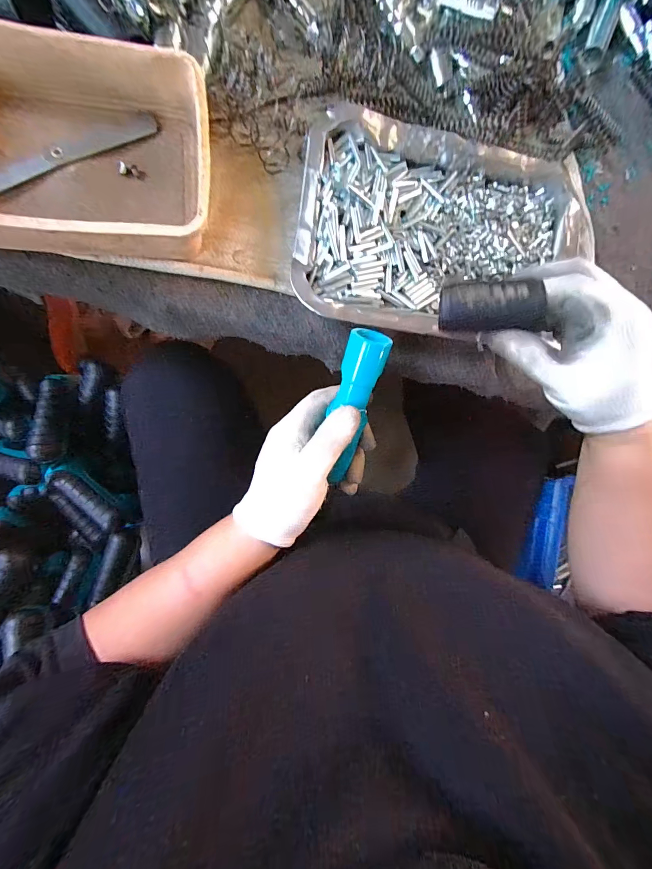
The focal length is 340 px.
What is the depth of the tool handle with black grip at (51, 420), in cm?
42.4
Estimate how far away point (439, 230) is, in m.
0.28
